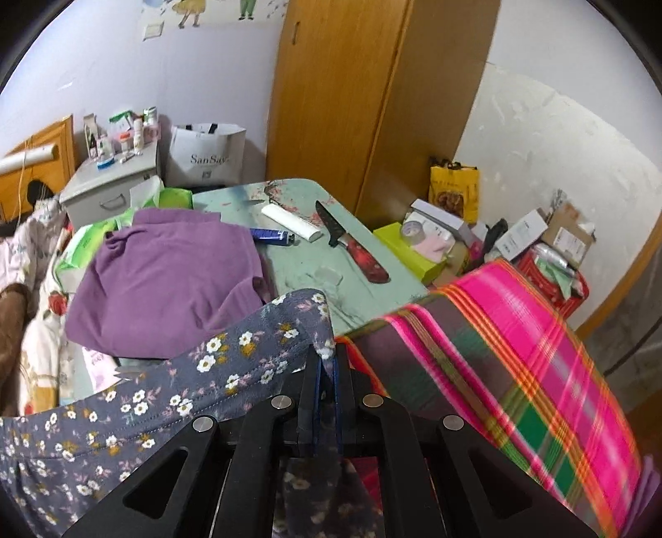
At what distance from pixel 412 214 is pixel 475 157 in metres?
0.422

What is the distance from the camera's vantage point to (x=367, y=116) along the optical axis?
66.5cm

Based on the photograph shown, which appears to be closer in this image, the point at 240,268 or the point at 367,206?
the point at 240,268

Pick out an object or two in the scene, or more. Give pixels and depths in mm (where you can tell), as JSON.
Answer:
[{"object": "pale green table", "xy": [301, 265], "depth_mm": 408}, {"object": "floral garment", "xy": [186, 372]}, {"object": "red-handled knife", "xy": [355, 246], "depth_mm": 440}, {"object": "folded purple garment", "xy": [165, 282], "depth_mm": 277}]

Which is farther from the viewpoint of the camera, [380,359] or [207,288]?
[207,288]

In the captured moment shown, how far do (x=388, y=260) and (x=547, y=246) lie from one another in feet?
2.352

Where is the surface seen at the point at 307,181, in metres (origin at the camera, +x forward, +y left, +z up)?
(0.635, 0.059, 0.270)

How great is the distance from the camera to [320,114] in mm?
765

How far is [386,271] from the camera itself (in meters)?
0.416

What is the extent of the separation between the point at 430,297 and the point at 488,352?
7.6 centimetres

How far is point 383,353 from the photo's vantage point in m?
0.174

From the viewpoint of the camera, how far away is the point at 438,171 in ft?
3.050

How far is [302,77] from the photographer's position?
71.0 centimetres

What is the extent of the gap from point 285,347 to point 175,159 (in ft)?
3.942

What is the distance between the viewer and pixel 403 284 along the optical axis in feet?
1.365

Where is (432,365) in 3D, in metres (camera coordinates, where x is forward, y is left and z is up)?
(0.173, -0.076, -0.059)

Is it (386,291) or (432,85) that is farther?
(432,85)

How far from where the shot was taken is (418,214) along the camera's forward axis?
1.037 meters
